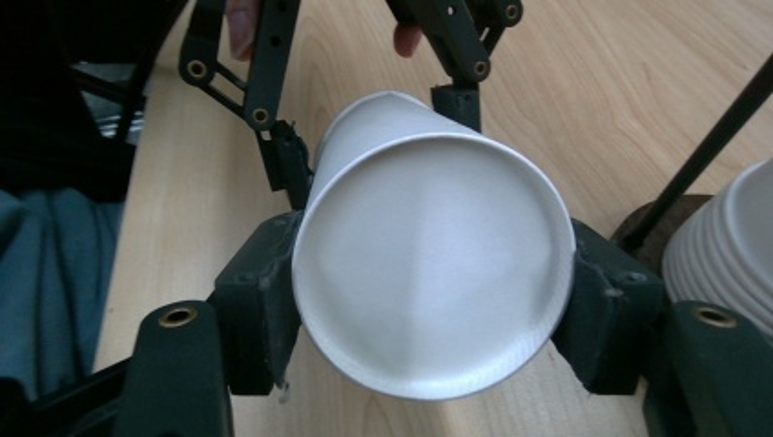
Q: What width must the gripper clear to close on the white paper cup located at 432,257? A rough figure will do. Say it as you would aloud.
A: Six centimetres
